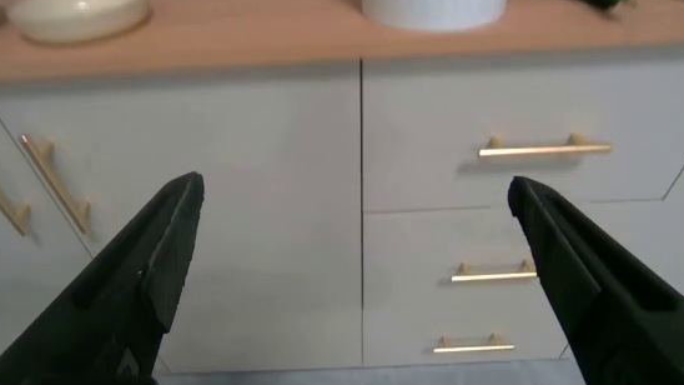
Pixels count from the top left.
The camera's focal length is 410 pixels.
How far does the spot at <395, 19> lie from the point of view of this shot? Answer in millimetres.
385

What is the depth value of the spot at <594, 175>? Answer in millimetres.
516

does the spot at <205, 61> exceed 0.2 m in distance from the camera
Yes.

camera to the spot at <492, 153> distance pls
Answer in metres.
0.458

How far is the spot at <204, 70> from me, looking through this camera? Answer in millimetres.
389

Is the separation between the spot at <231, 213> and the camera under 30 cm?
No.

